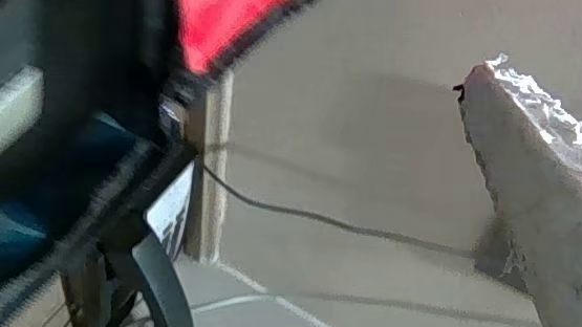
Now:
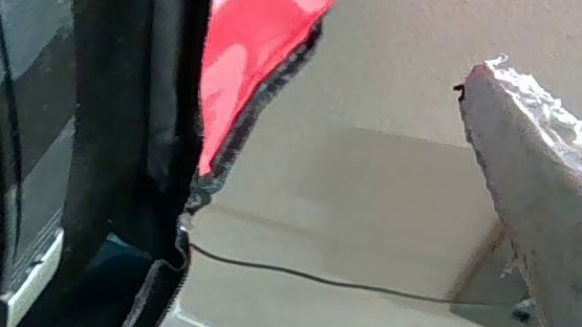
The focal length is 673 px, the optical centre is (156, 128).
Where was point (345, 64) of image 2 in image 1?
[371, 4]
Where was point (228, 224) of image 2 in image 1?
[258, 169]
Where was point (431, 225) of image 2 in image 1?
[451, 173]
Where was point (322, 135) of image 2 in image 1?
[348, 77]
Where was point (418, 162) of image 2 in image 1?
[440, 107]
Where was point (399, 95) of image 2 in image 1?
[421, 37]
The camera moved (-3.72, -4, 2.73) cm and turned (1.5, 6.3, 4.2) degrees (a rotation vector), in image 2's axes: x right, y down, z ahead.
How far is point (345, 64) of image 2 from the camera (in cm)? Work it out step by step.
In image 1: (371, 4)
Lens distortion: small
Without the rotation = (371, 4) rotated by (-1.5, -6.3, -4.2) degrees = (283, 13)
Parallax in x = 283 - 345 = -62 px
Pixels from centre = 283 - 156 = 127 px
Depth = (focal length * move right - pixels from centre * move ahead) / parallax = (673 * (-3.72) - 127 * 2.73) / (-62) = (-2503.56 - 346.71) / (-62) = -2850.27 / (-62) = 46.0 cm
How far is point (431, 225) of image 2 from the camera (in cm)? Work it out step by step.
In image 1: (451, 173)
Lens distortion: small
Without the rotation = (451, 173) rotated by (-1.5, -6.3, -4.2) degrees = (370, 170)
Parallax in x = 370 - 431 = -61 px
Pixels from centre = 370 - 156 = 214 px
Depth = (focal length * move right - pixels from centre * move ahead) / parallax = (673 * (-3.72) - 214 * 2.73) / (-61) = (-2503.56 - 584.22) / (-61) = -3087.78 / (-61) = 50.6 cm
